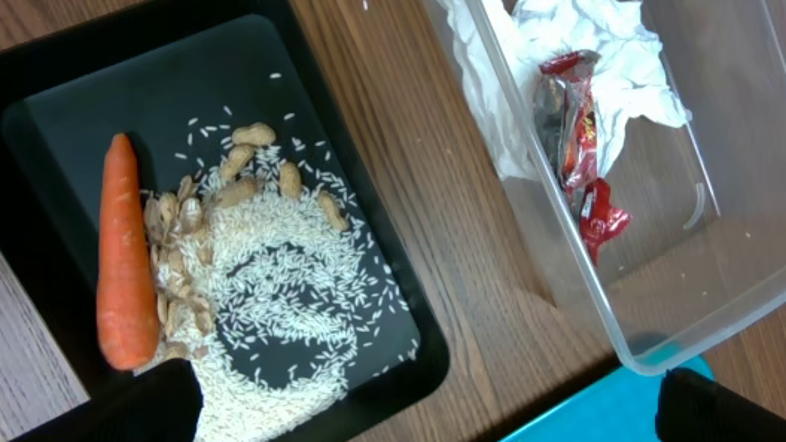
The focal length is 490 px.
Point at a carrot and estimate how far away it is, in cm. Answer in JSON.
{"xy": [128, 326], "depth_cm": 26.8}
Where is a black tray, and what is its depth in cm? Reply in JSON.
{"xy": [36, 216], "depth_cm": 27.4}
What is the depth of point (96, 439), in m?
0.067
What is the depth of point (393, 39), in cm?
32.2
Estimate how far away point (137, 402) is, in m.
0.076
